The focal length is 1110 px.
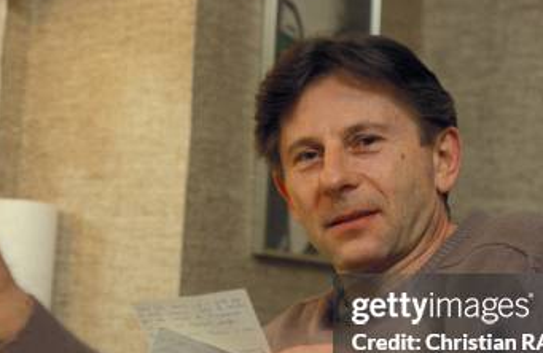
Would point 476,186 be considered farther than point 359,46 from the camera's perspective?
Yes

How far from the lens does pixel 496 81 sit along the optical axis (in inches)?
93.9

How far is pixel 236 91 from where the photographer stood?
6.09ft

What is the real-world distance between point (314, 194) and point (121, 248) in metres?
0.57

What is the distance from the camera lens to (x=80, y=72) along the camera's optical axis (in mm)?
1867

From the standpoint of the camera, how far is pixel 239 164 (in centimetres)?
185

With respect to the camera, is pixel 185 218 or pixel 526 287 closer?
pixel 526 287

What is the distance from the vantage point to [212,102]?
5.91ft

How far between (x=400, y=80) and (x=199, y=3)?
0.59 meters

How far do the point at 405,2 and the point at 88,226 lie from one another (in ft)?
3.10

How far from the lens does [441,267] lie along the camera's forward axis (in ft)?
3.92

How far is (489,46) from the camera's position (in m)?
2.40

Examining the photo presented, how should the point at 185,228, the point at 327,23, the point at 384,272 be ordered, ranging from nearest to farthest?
the point at 384,272, the point at 185,228, the point at 327,23

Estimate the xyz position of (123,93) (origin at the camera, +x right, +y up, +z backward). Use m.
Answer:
(-0.24, 0.14, -1.81)

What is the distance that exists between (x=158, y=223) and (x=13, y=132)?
0.34m

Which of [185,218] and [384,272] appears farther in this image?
[185,218]

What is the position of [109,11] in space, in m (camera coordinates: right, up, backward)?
(-0.27, 0.27, -1.85)

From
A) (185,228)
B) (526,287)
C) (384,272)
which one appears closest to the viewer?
(526,287)

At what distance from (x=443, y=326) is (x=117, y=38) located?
91 centimetres

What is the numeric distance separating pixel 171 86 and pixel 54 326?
0.54 meters

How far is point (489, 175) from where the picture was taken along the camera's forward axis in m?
2.37

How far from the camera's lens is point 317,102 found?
51.4 inches

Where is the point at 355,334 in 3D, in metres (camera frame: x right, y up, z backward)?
(0.10, -0.18, -1.25)
